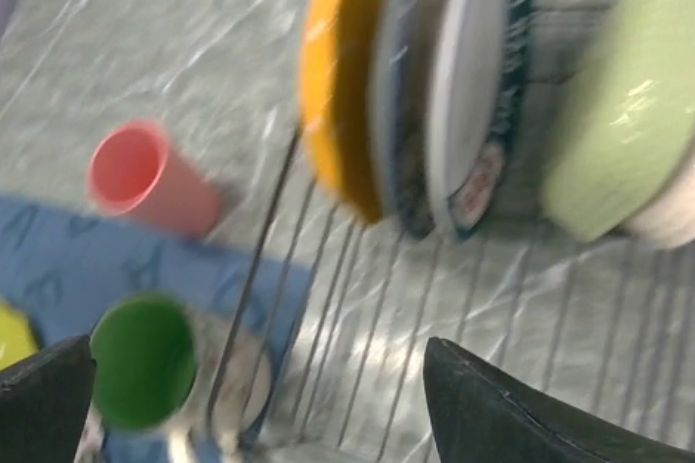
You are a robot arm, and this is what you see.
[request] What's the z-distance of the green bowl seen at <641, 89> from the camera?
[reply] The green bowl seen at <641, 89> sits about 276 mm away.
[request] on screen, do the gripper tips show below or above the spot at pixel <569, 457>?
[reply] The gripper tips appear above the spot at pixel <569, 457> in the picture.
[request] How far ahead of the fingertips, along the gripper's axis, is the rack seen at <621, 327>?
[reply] 140 mm from the fingertips.
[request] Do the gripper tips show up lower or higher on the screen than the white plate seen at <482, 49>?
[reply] In the picture, the gripper tips appear lower than the white plate seen at <482, 49>.
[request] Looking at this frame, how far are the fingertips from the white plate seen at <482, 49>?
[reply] About 301 mm from the white plate seen at <482, 49>.
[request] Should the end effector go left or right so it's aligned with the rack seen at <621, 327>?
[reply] Right, that's it.
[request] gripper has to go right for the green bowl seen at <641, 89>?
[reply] yes
